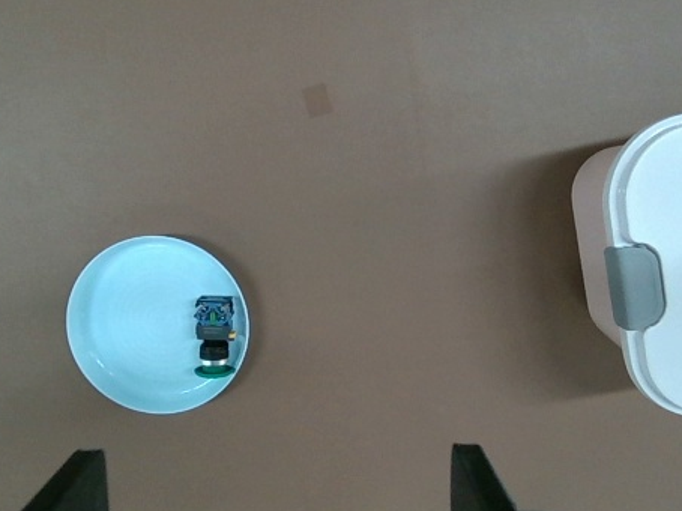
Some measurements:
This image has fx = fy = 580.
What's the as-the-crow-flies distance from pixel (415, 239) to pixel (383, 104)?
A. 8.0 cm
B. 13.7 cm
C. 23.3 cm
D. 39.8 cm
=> B.
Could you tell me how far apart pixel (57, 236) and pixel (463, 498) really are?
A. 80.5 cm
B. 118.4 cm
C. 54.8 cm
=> C.
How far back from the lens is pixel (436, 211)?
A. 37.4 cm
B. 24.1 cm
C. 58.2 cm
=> C.
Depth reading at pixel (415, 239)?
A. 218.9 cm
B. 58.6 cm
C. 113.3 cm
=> B.
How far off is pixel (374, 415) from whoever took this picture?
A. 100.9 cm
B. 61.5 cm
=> B.
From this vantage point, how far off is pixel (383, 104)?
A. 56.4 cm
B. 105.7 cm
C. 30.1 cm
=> A.
